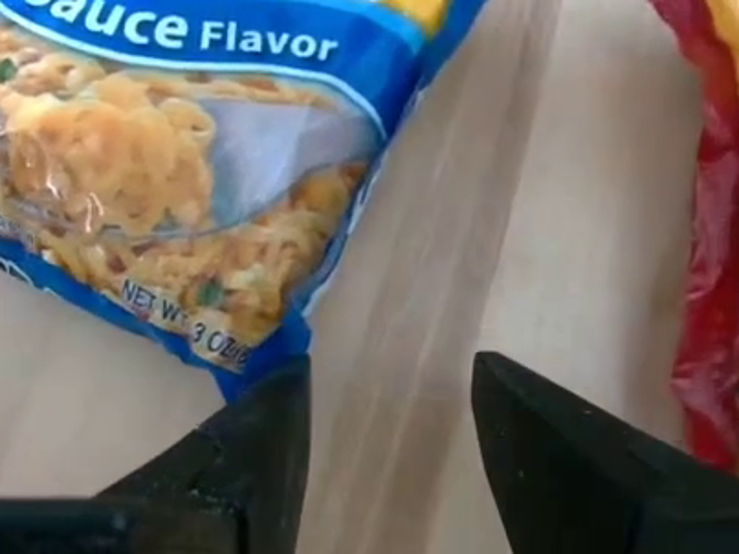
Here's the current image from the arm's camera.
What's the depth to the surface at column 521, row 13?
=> Approximately 15.0 cm
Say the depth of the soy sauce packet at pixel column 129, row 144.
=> Approximately 10.2 cm
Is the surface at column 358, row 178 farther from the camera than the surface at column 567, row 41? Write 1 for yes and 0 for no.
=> 0
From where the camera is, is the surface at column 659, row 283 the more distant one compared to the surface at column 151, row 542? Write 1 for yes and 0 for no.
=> 1
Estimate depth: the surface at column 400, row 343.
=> Approximately 13.0 cm
